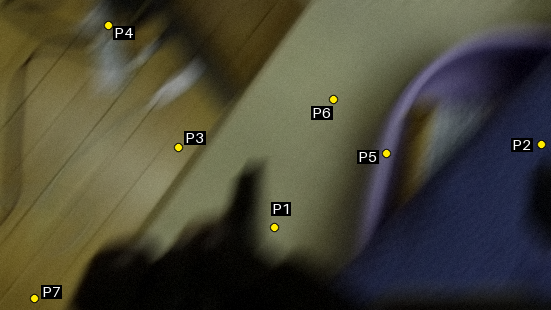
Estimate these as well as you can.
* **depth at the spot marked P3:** 93.5 cm
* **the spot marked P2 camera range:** 18.4 cm
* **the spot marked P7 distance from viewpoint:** 92.7 cm
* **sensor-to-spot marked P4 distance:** 85.6 cm
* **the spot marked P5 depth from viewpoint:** 20.1 cm
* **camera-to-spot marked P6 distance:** 22.5 cm
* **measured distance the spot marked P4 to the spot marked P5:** 76.7 cm
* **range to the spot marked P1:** 22.8 cm
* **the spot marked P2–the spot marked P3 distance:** 80.2 cm
